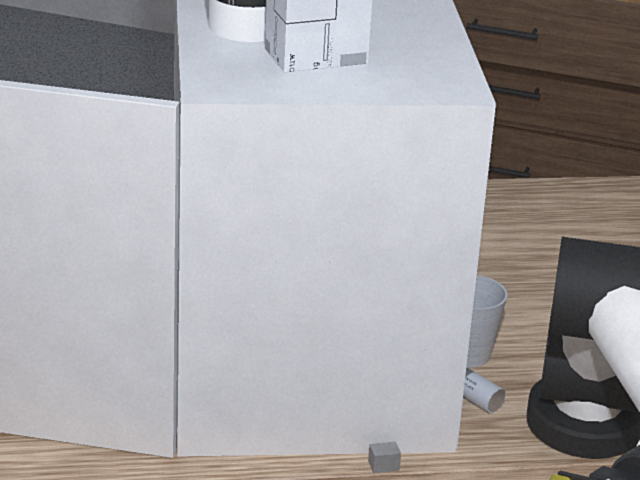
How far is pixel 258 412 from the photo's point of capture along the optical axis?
1.896m

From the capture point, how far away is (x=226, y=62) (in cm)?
179.3

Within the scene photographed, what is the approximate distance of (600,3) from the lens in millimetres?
2904

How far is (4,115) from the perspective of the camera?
173.1 cm

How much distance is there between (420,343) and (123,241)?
1.147 ft

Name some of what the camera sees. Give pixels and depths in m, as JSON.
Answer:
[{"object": "block", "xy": [384, 457], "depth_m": 1.899}]

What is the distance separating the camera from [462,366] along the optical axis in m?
1.890

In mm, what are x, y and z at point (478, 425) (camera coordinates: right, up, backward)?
(188, -220, -1997)

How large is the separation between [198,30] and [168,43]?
288.4 cm

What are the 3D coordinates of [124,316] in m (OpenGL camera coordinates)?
(-0.212, -0.083, -1.827)

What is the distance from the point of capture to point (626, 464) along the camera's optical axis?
153.6 centimetres

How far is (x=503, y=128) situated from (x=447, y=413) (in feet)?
4.476

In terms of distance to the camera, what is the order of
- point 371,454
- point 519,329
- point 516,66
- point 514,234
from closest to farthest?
1. point 371,454
2. point 519,329
3. point 514,234
4. point 516,66

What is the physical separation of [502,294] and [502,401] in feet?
0.471

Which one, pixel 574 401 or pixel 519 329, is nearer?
pixel 574 401

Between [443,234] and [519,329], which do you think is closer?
[443,234]

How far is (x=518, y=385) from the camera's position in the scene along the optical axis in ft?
6.805

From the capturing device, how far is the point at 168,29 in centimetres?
477.4
